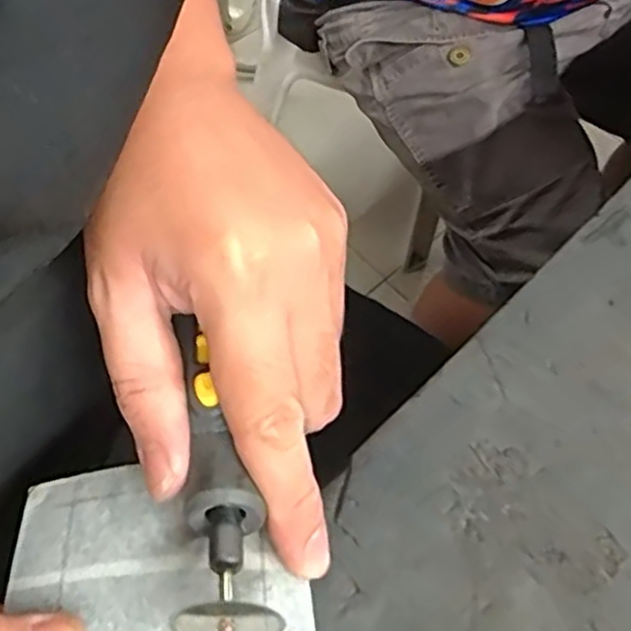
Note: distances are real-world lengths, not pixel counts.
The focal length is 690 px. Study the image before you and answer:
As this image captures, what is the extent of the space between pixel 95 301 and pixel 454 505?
13.8 cm

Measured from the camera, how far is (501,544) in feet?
0.838

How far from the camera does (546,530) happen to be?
0.260 m

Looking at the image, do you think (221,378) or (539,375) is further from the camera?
(539,375)

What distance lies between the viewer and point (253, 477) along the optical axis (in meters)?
0.220

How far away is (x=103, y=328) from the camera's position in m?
0.226

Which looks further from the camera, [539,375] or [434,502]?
[539,375]

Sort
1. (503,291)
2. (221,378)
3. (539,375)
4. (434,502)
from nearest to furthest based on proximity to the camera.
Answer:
(221,378) → (434,502) → (539,375) → (503,291)

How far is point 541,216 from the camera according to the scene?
64.3cm

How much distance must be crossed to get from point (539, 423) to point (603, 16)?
580 mm

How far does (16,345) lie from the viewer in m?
0.261

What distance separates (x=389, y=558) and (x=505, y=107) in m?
0.496

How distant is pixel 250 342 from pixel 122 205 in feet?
0.205

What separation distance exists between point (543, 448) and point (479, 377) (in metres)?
0.030

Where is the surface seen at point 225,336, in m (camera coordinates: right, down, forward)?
(-0.028, 0.005, 0.208)

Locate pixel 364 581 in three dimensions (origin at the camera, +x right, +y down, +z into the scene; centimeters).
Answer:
(1.2, 7.9, 24.3)

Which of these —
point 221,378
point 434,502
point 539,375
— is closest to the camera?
point 221,378

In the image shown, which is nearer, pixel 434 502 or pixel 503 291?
pixel 434 502

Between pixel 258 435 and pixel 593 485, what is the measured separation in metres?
0.123

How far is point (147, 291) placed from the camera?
0.221 meters

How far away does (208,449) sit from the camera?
0.225m

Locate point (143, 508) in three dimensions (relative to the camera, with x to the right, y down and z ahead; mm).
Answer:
(-60, 63, 245)

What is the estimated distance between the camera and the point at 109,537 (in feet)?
0.788
